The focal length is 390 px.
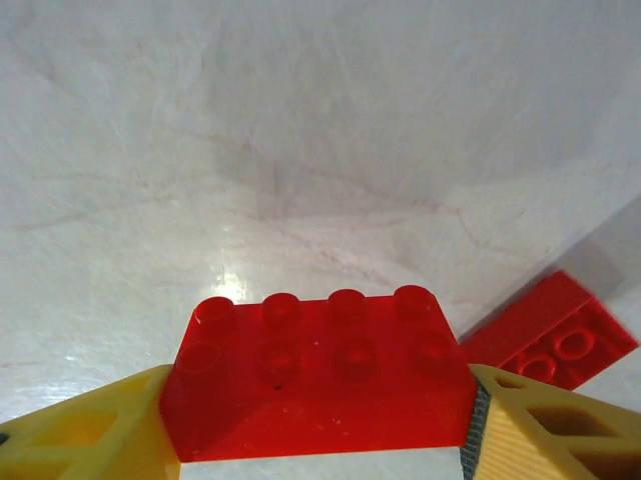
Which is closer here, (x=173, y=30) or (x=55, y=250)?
(x=173, y=30)

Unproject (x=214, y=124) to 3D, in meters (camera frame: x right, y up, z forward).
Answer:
(-0.033, 0.038, 0.128)

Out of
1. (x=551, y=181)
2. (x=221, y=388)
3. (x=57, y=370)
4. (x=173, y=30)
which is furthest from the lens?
(x=57, y=370)

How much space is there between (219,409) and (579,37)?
14.5 centimetres

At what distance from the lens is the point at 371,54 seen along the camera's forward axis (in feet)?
0.40

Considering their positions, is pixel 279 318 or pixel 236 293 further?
pixel 236 293

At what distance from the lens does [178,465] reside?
8.5 cm

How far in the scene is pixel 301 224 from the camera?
143mm

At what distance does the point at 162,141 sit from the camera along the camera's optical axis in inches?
5.14

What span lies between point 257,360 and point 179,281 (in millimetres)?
79

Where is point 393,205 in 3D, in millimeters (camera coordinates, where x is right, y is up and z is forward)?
(28, 13, 141)

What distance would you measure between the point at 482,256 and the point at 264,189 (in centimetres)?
8.5

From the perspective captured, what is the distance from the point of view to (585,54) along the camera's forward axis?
121mm

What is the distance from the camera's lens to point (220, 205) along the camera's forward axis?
0.459 ft

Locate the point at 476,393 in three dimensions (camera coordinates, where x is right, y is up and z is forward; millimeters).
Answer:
(33, -31, 79)

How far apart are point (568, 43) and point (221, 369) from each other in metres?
0.14

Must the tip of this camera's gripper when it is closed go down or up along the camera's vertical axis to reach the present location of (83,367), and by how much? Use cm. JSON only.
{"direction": "down", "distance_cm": 2.0}

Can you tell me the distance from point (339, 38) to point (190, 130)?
0.06m

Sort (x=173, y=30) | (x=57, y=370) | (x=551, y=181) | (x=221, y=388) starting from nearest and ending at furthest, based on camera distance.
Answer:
(x=221, y=388), (x=173, y=30), (x=551, y=181), (x=57, y=370)

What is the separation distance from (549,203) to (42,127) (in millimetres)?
176

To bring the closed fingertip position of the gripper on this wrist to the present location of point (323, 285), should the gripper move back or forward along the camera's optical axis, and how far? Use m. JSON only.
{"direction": "forward", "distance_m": 0.061}

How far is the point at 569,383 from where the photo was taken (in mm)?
147

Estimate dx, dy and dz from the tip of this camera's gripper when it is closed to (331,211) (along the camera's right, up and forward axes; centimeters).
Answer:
(0.4, 4.6, 4.8)

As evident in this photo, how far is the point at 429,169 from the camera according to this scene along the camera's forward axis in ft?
0.44

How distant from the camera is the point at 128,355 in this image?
0.546 ft

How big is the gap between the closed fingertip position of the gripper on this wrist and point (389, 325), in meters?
0.02

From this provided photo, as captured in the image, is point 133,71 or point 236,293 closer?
point 133,71
